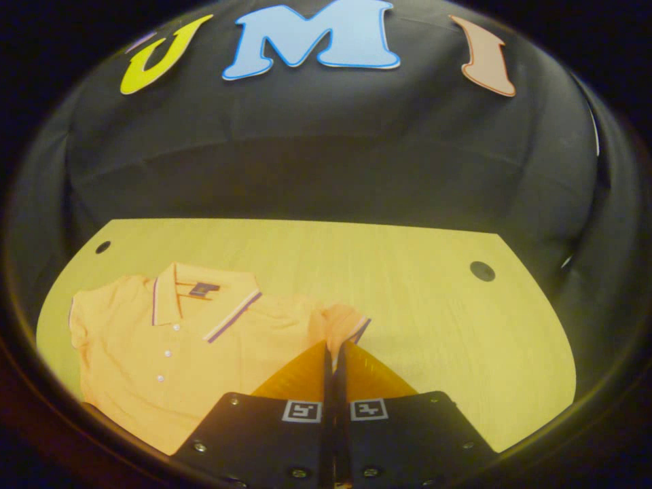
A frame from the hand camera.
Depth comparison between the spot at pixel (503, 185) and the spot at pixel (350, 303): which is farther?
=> The spot at pixel (503, 185), it's more distant.
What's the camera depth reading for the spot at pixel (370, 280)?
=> I'd estimate 298mm.
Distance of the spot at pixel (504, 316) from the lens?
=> I'd estimate 223mm.
